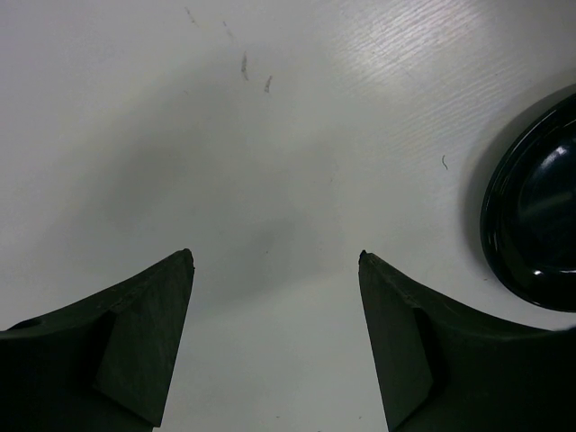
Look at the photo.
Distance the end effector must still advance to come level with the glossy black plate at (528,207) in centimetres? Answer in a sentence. The approach depth from the fingertips to the glossy black plate is about 6.5 cm.
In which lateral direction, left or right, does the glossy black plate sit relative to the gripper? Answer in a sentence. To line up with the glossy black plate, the gripper must shift right.
